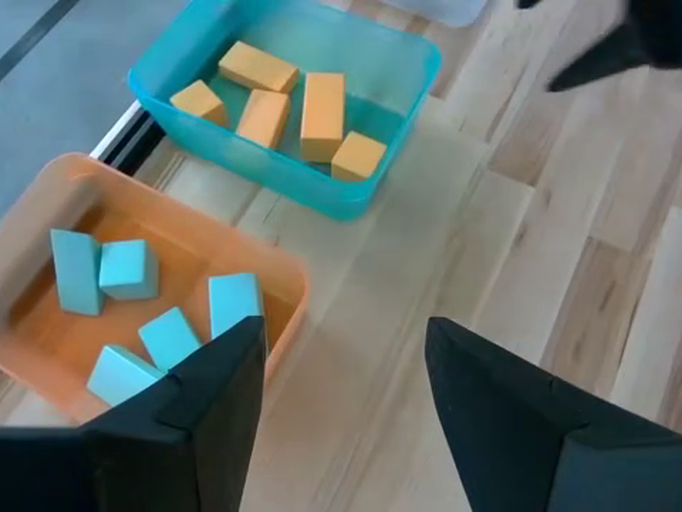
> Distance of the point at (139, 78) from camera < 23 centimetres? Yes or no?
no
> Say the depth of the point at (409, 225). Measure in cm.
33.2 centimetres from the camera.
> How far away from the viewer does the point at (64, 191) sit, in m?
Around 0.291 metres.
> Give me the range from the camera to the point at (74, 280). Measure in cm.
I'd estimate 28.9 centimetres.
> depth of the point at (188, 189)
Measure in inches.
Looks like 13.5 inches.
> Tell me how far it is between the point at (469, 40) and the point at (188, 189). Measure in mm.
My estimate is 267 millimetres.
